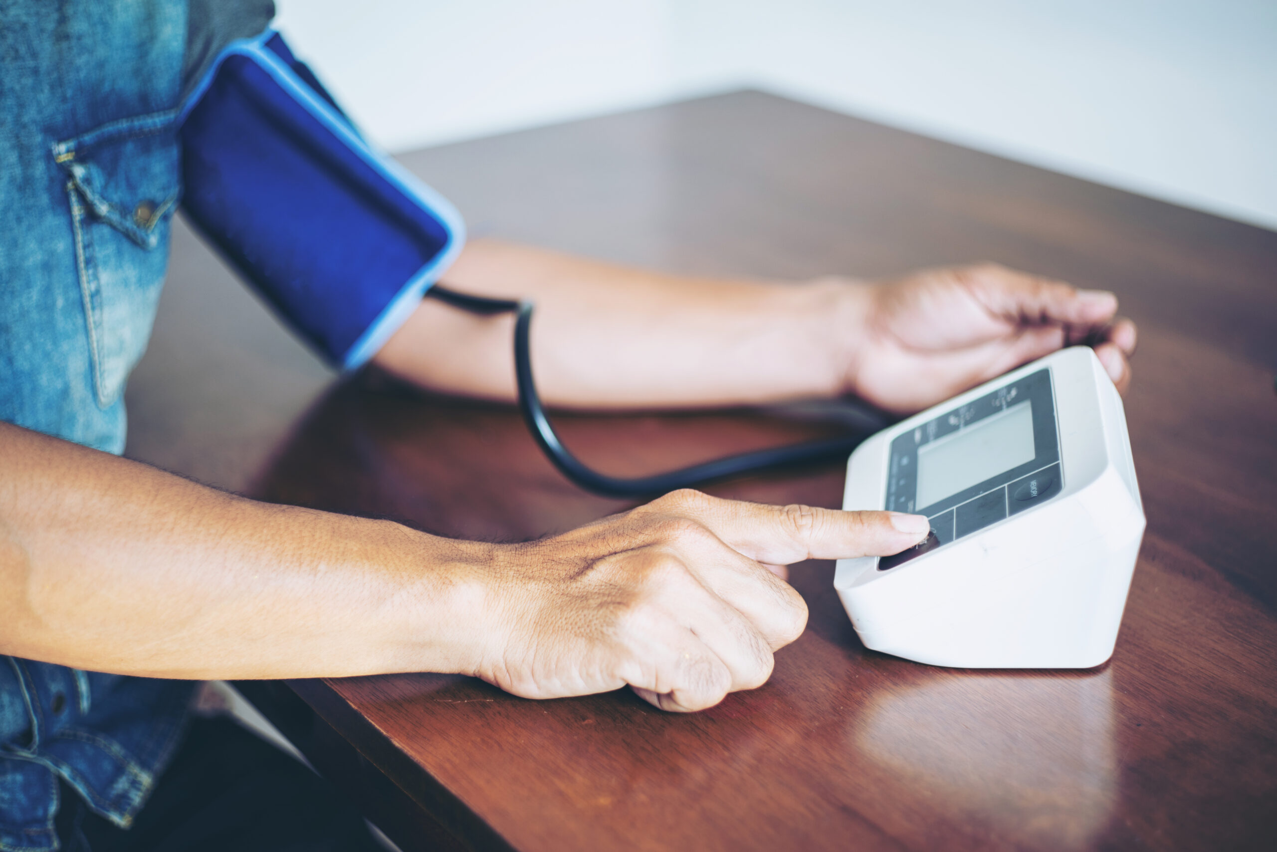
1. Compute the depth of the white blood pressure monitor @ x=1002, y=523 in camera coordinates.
43.7 centimeters from the camera.
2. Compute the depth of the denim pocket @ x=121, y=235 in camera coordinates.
56.1 centimeters from the camera.
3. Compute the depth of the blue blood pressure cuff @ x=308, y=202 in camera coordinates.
60.4 centimeters from the camera.
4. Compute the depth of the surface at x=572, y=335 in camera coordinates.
63.7 centimeters from the camera.
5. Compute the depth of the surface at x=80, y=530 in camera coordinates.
42.4 centimeters from the camera.
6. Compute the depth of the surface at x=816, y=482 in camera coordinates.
56.9 centimeters from the camera.
